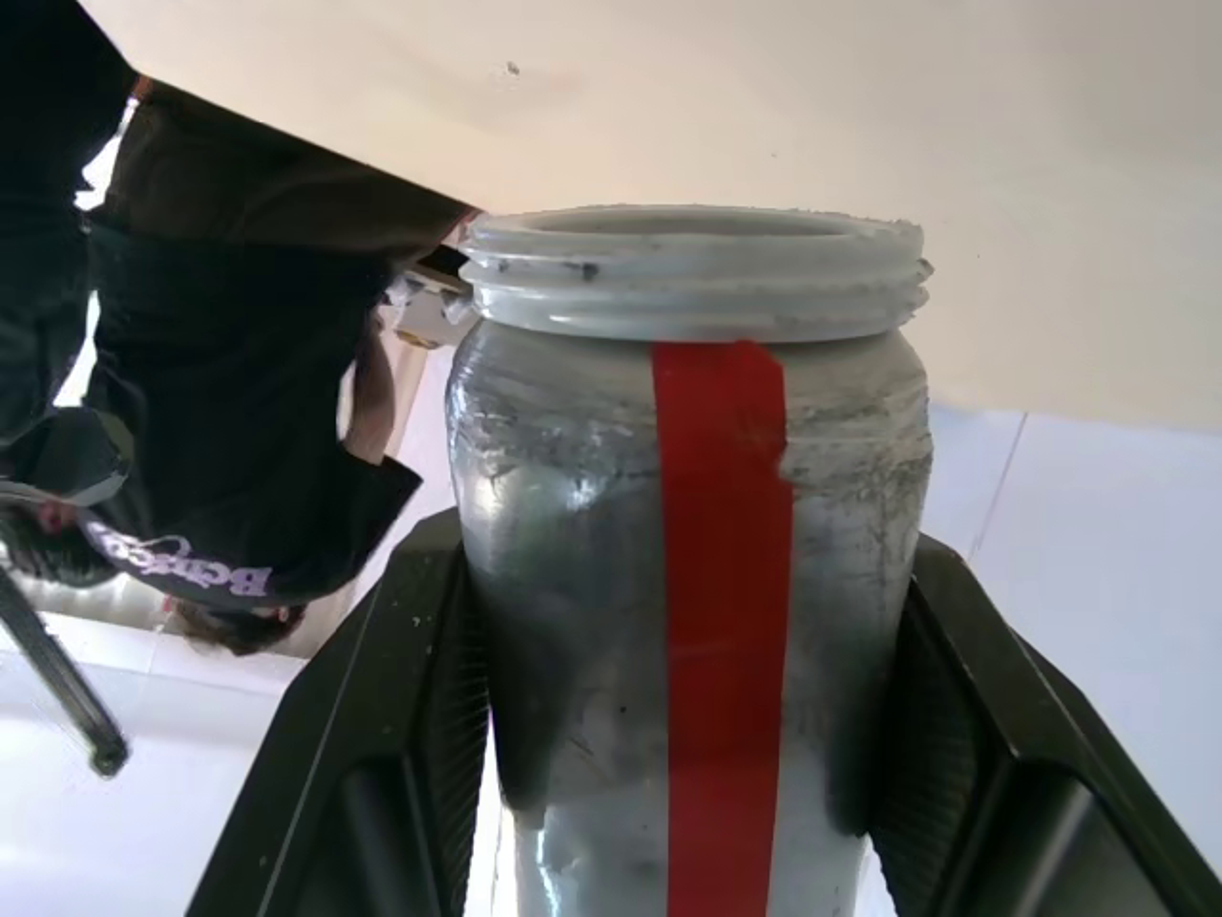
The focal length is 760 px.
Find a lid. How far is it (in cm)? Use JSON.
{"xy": [592, 272], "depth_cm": 6.1}
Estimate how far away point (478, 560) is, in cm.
7.2
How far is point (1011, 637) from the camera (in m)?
0.07
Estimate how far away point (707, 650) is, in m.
0.06
